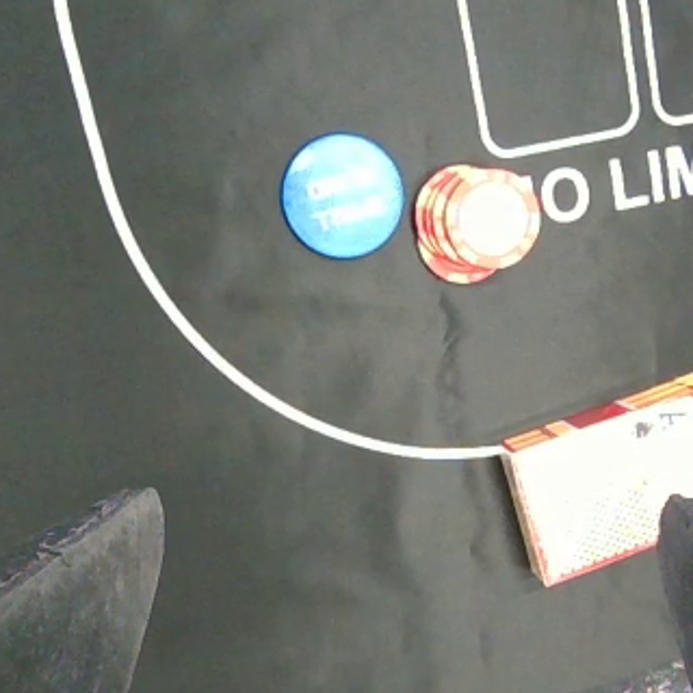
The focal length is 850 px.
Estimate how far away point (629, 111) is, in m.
0.365
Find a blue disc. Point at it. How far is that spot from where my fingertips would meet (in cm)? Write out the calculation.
Where the fingertips would meet: at (408, 513), depth ≈ 14.9 cm
Blue disc: at (341, 187), depth ≈ 34.0 cm
Ahead = object depth - fingertip depth = 34.0 - 14.9 = 19.1 cm
Right of the fingertips ≈ -2.9 cm
Down from the fingertips ≈ -10.7 cm
Distance = sqrt(ahead^2 + right^2 + down^2) = sqrt(19.1^2 + (-2.9)^2 + (-10.7)^2) = 22.1 cm
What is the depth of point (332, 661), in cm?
38.5
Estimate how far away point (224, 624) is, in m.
0.370
